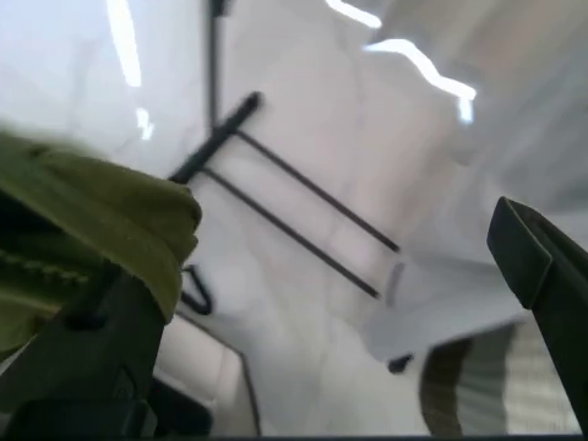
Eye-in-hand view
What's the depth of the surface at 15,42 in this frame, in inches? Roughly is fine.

~42 inches

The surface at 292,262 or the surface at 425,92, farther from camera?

The surface at 425,92

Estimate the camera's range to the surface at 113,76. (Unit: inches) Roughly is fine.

~43 inches

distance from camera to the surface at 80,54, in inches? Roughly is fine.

~43 inches

